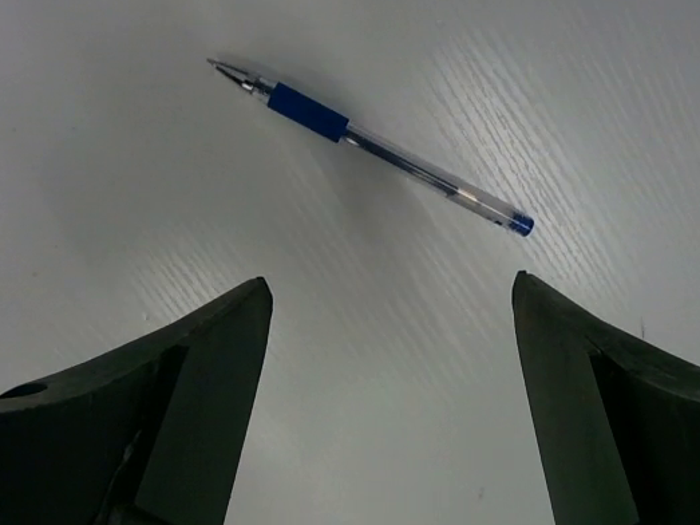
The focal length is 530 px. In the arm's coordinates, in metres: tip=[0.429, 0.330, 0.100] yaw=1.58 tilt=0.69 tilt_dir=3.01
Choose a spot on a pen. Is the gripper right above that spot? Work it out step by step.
Pen: at (321, 119)
Going straight down, the gripper lands at: (377, 233)
Error right in the picture ≈ -0.021 m
Error up in the picture ≈ 0.046 m
Picture right, in the arm's axes = (cos(yaw), sin(yaw)) = (cos(1.58), sin(1.58)) = (-0.009, 1.000)
Picture up, in the arm's axes = (-sin(yaw), cos(yaw)) = (-1.000, -0.009)
Move = error right × picture right + error up × picture up = -0.021 × (-0.009, 1.000) + 0.046 × (-1.000, -0.009) = (-0.046, -0.021) m
Goal = tip + move = (0.429, 0.330) + (-0.046, -0.021) = (0.383, 0.309) m
Length of the move = √((-0.046)² + (-0.021)²) = 0.051 m
Lined up (within 0.02 m)? 0.051 ≥ 0.02, so no
